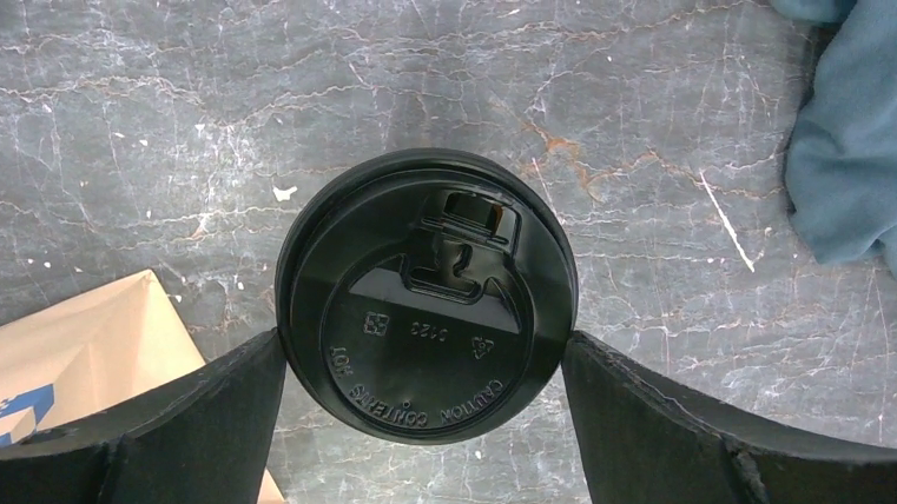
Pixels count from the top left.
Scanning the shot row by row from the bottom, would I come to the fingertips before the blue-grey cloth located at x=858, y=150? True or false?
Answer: True.
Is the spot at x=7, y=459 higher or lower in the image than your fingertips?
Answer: Lower.
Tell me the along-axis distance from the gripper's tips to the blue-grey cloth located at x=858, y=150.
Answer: About 0.113 metres.
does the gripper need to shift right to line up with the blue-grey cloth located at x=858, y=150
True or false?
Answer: True.
